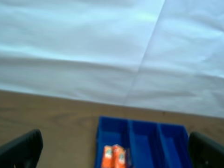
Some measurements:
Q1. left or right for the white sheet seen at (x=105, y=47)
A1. Left for the white sheet seen at (x=105, y=47).

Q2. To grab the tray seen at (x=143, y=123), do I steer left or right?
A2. right

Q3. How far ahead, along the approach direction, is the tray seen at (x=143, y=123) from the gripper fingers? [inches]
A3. Roughly 12.8 inches ahead of the tips.

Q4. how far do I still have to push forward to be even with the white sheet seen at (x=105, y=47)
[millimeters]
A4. The white sheet seen at (x=105, y=47) is 379 millimeters ahead.

